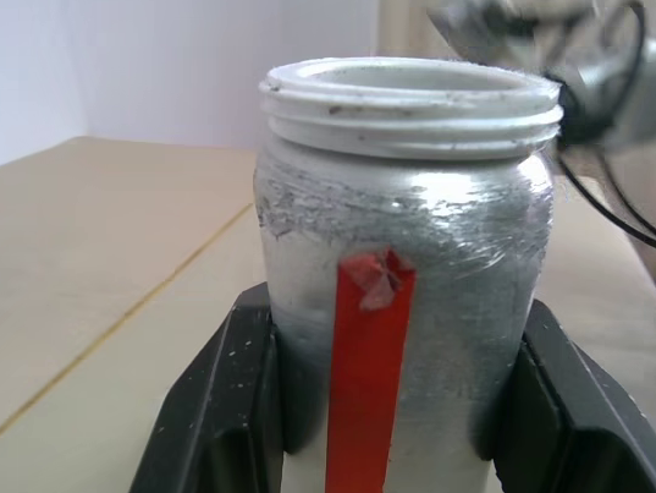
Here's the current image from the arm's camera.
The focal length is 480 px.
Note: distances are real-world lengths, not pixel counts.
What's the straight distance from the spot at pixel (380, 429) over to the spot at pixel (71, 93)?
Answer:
35.4 in
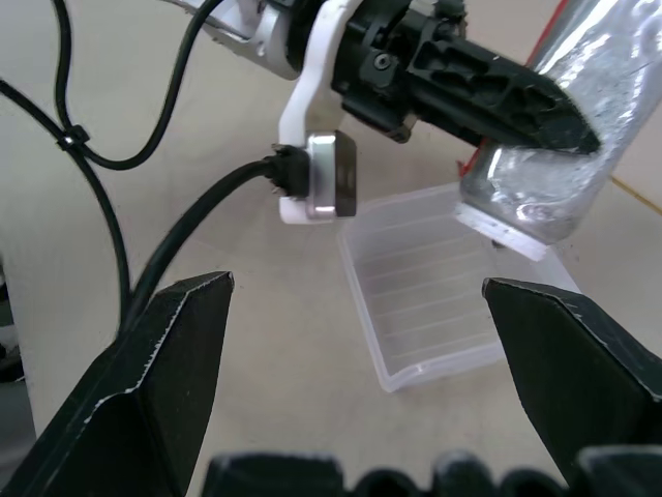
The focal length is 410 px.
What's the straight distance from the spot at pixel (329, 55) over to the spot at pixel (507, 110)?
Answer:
2.7 in
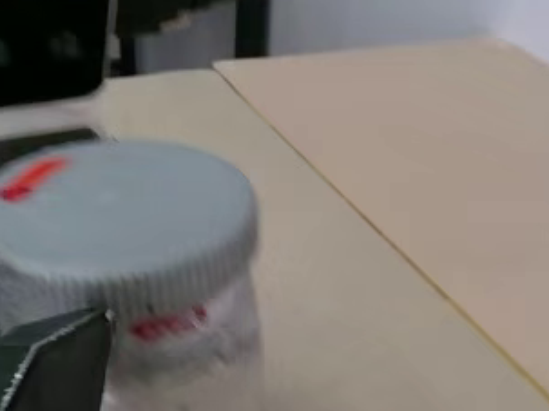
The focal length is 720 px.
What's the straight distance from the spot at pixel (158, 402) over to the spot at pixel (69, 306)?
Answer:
1.0 in
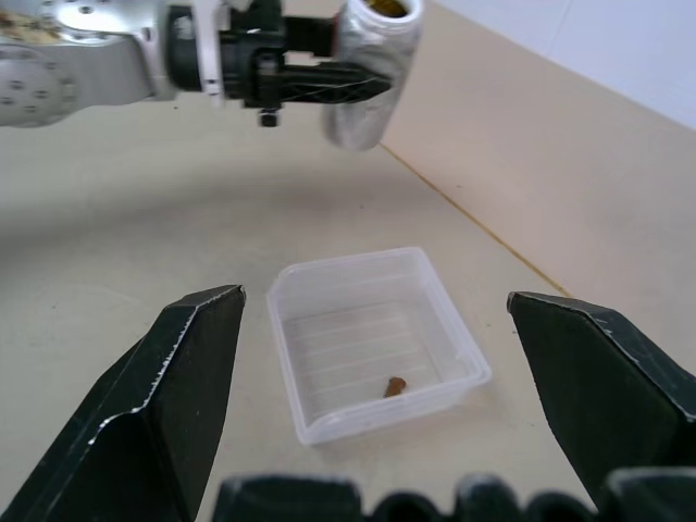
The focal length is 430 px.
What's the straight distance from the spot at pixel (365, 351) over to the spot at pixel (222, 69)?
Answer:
7.7 in
